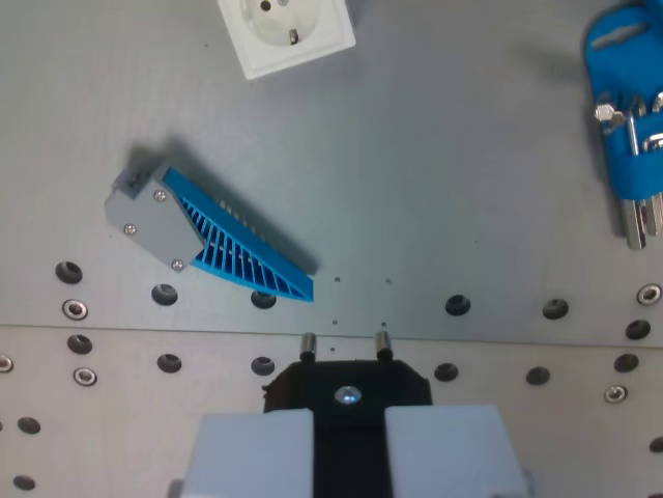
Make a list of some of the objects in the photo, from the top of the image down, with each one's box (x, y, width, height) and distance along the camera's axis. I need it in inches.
white power socket: [218, 0, 137, 79]; 12.6 in
blue gray plastic part: [585, 0, 78, 200]; 14.6 in
blue hex key set: [585, 0, 78, 250]; 14.5 in
blue gray plastic part: [163, 167, 151, 135]; 15.7 in

